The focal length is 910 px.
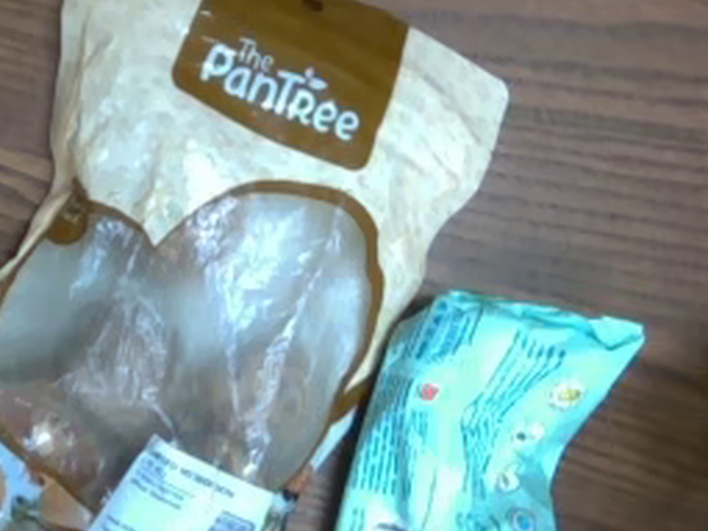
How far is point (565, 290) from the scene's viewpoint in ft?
1.135

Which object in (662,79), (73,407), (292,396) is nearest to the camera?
(73,407)

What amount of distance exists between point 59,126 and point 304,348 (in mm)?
106

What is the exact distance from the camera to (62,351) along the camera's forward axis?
263mm

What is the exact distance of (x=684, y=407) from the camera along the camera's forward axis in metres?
0.355

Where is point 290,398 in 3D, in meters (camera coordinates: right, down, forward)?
(-0.021, 0.043, 0.290)

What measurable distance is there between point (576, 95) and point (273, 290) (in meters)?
0.141

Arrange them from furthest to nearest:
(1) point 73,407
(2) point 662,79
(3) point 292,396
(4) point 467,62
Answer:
(2) point 662,79
(4) point 467,62
(3) point 292,396
(1) point 73,407

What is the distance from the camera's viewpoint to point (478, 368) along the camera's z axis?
29.8cm

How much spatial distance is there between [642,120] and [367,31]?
11.1cm

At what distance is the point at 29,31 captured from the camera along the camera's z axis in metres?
0.300

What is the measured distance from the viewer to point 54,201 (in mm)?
275

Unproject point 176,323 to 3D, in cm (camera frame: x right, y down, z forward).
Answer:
(-5.4, 1.8, 27.1)

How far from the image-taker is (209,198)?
0.906 feet

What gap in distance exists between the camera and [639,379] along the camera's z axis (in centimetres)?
35.1

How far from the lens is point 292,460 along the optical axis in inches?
11.35

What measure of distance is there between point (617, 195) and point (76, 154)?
197mm

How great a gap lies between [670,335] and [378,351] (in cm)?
11.5

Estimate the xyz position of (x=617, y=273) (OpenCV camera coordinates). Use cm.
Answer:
(9.2, 0.4, 35.2)

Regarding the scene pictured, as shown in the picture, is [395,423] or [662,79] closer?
[395,423]

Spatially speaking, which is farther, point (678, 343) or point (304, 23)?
point (678, 343)

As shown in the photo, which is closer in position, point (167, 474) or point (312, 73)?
point (167, 474)

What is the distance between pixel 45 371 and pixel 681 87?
253 millimetres
